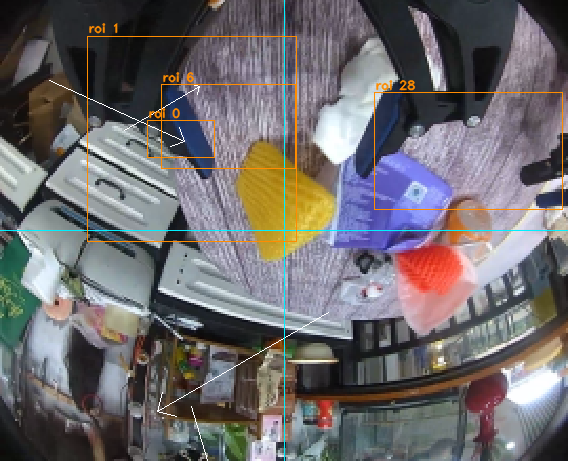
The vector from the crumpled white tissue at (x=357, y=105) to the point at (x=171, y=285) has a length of 525 millimeters.
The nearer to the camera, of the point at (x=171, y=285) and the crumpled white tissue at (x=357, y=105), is the crumpled white tissue at (x=357, y=105).
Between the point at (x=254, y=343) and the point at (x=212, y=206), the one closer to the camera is the point at (x=212, y=206).
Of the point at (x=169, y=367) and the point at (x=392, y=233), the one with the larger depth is the point at (x=169, y=367).
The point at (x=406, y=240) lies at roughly 204 millimeters from the camera.
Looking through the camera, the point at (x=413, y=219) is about 203 millimeters away.
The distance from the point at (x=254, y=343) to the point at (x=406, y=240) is 717 millimeters.
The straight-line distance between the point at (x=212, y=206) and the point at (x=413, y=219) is 220 millimeters.
